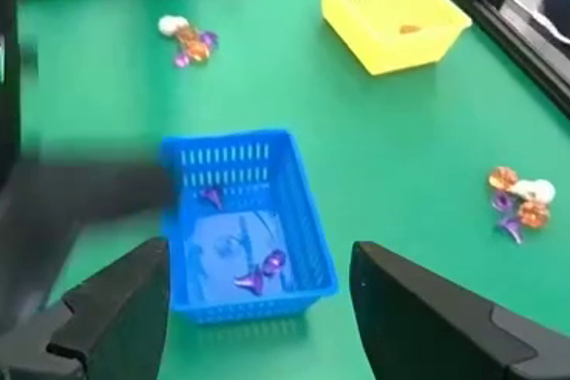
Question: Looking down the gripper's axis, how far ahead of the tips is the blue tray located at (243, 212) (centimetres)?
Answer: 29.7 centimeters

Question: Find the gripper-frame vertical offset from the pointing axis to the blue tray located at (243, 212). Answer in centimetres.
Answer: 12.6 centimeters down

